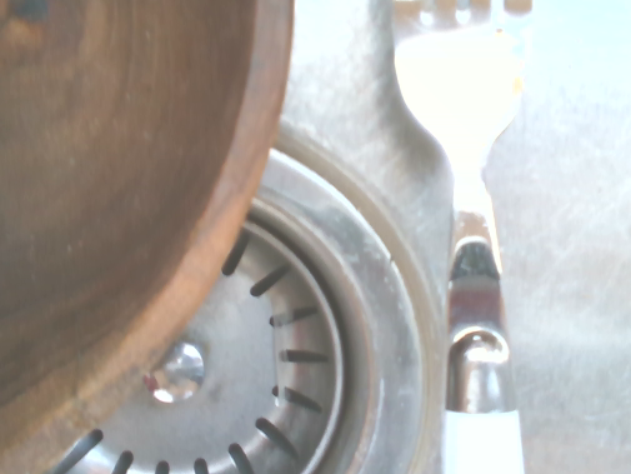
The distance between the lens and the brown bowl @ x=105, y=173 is fourteen centimetres.
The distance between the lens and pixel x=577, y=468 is seventeen centimetres.
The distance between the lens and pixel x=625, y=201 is sixteen centimetres.
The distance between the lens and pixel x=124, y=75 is fourteen centimetres.
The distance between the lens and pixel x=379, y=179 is sixteen centimetres.
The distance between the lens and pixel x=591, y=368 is seventeen centimetres.
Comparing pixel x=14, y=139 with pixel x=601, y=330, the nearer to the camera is pixel x=14, y=139.
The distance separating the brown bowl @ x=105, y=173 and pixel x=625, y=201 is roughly eleven centimetres.
